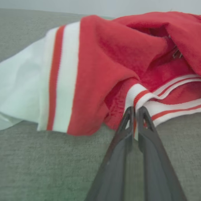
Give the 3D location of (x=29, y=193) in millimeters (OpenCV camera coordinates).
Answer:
(-44, 59, 96)

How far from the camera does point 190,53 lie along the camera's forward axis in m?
0.121

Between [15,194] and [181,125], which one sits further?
[181,125]

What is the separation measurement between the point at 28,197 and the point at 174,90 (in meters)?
0.143

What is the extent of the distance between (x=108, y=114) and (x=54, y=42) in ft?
0.205

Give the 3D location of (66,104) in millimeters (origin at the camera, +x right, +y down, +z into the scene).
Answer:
(-22, 3, 99)

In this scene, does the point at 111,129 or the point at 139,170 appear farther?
the point at 111,129

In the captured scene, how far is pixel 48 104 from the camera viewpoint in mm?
100

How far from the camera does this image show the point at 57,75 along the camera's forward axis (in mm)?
99

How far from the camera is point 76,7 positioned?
47.6 cm

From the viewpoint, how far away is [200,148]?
0.103 meters

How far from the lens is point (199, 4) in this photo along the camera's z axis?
0.421 m

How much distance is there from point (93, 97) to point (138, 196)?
0.242 feet

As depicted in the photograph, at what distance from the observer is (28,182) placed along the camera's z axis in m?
0.100

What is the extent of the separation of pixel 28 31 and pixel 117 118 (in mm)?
205

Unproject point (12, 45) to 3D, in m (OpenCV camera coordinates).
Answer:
(-0.109, -0.070, 0.205)

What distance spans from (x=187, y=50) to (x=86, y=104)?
10.7cm

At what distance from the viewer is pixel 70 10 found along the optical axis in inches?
19.00

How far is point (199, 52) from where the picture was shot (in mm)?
117

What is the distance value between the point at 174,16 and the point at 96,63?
4.18 inches
